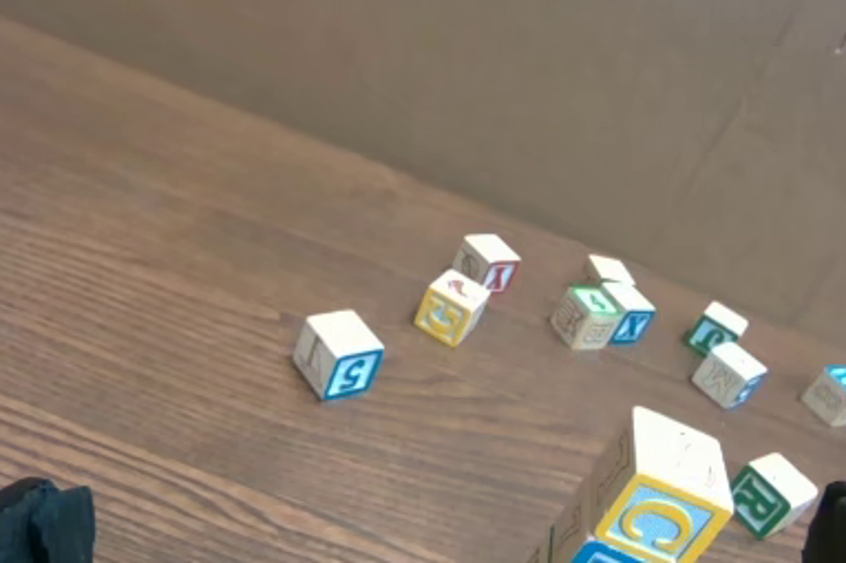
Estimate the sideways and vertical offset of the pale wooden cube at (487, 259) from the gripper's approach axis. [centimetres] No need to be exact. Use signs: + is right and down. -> [4, 13]
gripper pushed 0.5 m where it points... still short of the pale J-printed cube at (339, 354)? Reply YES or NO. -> NO
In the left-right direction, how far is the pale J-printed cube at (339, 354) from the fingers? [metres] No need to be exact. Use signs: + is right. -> -0.04
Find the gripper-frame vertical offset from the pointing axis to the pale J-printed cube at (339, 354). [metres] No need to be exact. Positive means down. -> 0.11
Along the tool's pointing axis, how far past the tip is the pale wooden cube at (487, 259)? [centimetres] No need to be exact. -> 36
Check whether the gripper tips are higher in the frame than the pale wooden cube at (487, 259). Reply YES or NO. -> NO
